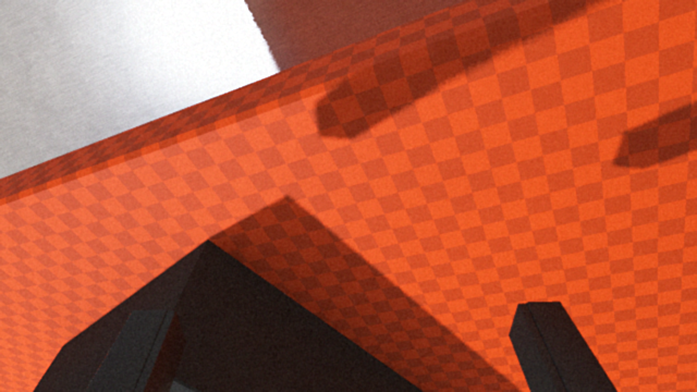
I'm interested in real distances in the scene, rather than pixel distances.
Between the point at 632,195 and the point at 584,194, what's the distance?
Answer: approx. 0.016 m
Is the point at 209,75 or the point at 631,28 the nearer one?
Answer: the point at 631,28
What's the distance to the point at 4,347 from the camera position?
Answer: approx. 0.268 m
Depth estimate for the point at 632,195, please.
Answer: approx. 0.151 m
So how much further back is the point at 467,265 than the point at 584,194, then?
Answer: approx. 0.028 m
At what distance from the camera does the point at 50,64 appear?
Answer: approx. 0.840 m
